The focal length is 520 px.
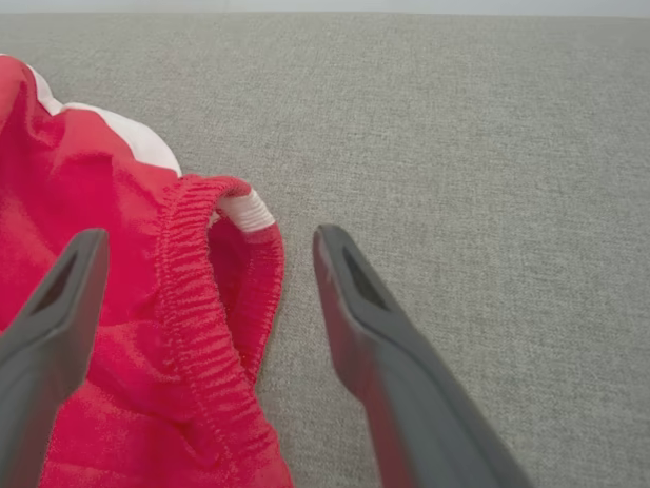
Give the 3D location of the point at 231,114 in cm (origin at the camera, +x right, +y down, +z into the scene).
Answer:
(-4.8, -6.8, 26.1)

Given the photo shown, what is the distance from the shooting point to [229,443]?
13.6 centimetres

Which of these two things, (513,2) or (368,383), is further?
(513,2)

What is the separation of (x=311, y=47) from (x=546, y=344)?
220 mm

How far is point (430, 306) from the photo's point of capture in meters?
0.18

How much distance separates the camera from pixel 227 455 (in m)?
0.14

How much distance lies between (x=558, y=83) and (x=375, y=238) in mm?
149

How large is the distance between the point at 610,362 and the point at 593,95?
6.11 inches

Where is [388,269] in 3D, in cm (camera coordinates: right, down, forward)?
(2.3, 0.9, 19.5)

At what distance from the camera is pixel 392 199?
8.56 inches

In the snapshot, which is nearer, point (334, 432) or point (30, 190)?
point (334, 432)

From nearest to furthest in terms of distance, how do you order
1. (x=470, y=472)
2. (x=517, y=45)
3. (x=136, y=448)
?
(x=470, y=472), (x=136, y=448), (x=517, y=45)

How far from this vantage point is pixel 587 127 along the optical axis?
0.832 ft

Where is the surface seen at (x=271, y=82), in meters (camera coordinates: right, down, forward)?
(-0.029, -0.090, 0.282)

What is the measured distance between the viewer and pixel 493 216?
213 mm

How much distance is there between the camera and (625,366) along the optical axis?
0.17 m

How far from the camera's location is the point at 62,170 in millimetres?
190

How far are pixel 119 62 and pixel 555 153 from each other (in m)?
0.25

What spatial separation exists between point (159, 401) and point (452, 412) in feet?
0.30

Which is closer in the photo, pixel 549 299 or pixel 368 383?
pixel 368 383

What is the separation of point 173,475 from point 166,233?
0.221 ft

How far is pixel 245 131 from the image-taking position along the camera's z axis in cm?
25.0

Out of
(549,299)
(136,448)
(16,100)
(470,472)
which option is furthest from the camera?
(16,100)
